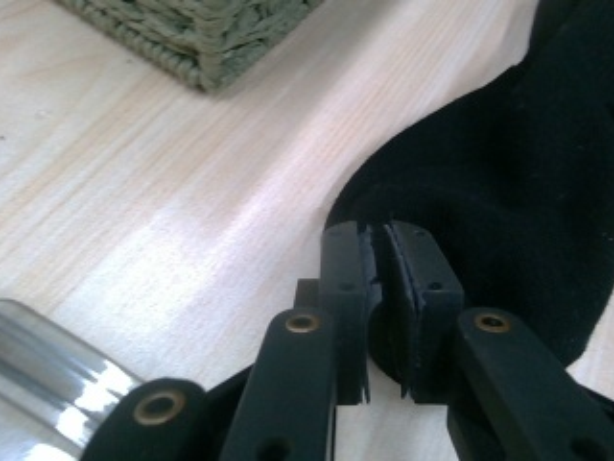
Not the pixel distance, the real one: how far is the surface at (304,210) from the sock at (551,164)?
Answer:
Just about 7.8 centimetres.
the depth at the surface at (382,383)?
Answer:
The surface at (382,383) sits about 10.6 centimetres away.
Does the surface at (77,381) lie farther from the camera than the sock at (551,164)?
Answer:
No.
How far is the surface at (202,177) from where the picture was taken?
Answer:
Roughly 12.5 centimetres.
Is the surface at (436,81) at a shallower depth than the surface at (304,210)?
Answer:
No.
